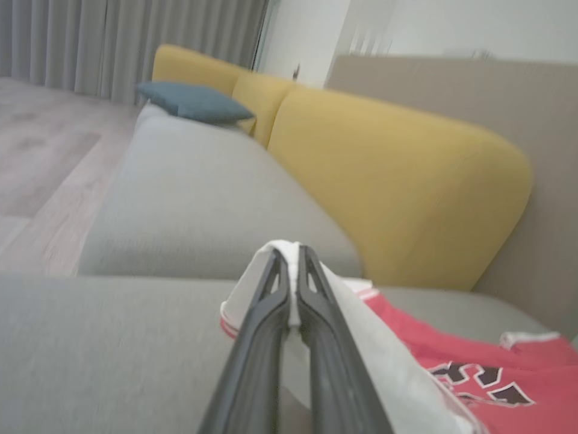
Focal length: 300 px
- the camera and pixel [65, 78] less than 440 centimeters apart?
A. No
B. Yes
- B
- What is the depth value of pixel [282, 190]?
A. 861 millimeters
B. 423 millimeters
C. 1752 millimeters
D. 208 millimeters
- A
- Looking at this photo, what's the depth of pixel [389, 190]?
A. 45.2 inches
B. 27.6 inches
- B
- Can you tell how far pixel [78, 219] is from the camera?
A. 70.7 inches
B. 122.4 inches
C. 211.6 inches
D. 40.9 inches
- D
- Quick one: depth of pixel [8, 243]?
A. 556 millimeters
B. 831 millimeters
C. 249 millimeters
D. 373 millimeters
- B
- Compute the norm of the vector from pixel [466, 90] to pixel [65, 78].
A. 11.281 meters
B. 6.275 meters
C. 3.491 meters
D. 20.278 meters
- C
